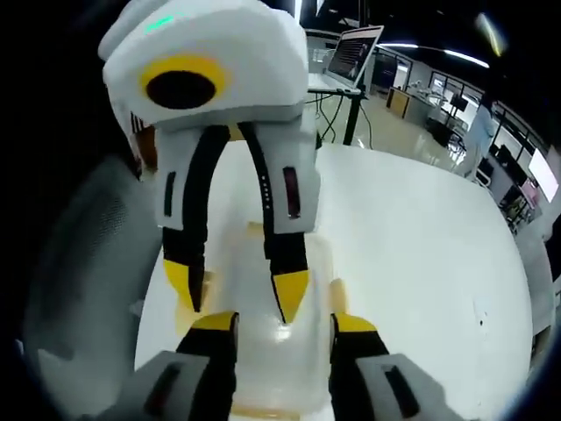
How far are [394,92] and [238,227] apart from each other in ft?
16.61

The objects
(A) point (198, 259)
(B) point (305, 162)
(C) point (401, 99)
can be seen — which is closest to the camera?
(B) point (305, 162)

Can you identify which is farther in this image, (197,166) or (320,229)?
(320,229)

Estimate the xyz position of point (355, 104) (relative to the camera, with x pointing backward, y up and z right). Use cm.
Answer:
(-56.8, 46.7, 28.9)

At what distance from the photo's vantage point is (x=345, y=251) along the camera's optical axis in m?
0.26

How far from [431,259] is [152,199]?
520 millimetres

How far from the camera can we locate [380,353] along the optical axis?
0.05 meters

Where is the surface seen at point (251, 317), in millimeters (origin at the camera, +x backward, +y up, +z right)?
(-200, -112, -36)

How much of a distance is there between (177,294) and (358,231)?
289 mm

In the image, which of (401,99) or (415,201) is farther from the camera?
(401,99)

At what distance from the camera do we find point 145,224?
0.25m

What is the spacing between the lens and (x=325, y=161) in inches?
15.86

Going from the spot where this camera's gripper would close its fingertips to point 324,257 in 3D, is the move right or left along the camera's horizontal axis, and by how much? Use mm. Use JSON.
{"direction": "right", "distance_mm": 50}

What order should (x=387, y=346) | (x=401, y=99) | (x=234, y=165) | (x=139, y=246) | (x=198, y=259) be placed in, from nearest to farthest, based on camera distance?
1. (x=198, y=259)
2. (x=387, y=346)
3. (x=139, y=246)
4. (x=234, y=165)
5. (x=401, y=99)

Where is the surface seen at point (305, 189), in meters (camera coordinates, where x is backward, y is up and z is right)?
(-0.091, 0.018, 0.012)

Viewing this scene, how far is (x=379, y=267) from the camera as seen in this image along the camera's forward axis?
0.24 m

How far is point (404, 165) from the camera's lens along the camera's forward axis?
432 millimetres

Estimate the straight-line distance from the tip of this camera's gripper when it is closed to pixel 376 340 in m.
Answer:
0.07

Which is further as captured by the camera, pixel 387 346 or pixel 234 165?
pixel 234 165

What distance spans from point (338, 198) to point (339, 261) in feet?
0.42

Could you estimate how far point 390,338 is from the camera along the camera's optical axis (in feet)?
0.57

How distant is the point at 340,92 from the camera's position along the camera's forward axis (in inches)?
15.80

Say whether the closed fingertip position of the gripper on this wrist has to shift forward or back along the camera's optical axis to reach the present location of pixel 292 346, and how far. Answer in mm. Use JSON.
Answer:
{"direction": "forward", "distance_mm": 51}

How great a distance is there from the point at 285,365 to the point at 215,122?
231 mm

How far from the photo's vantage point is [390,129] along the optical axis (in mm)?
2477

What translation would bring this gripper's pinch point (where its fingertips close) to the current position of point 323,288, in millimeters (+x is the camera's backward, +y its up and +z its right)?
(-96, -29, 44)

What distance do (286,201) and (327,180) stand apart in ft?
0.96
